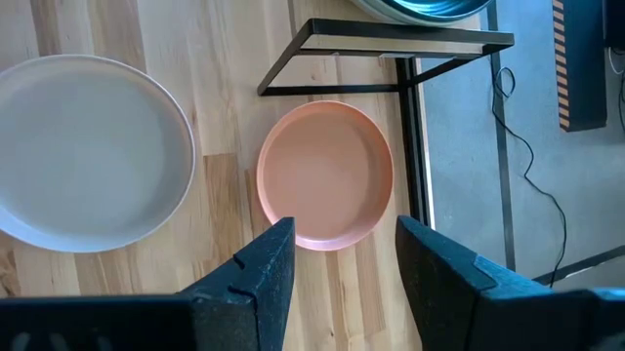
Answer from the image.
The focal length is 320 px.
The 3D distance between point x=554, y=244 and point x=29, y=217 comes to 249 cm.
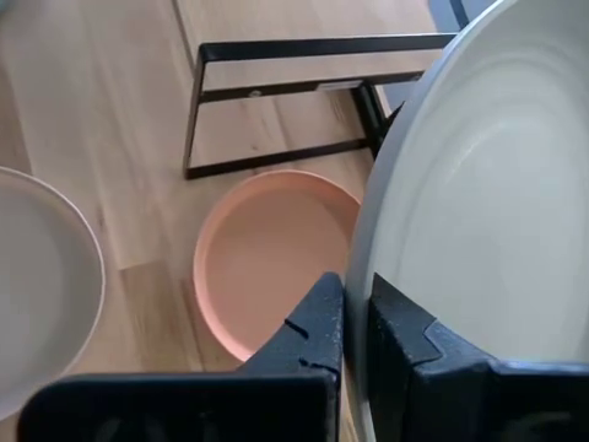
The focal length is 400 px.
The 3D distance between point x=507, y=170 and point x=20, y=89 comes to 38 cm.
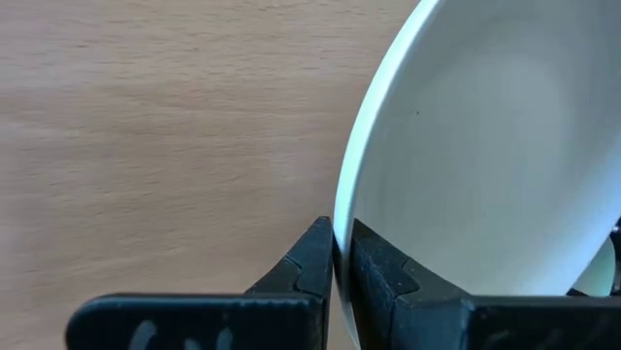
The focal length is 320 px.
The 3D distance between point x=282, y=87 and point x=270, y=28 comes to 2 cm.
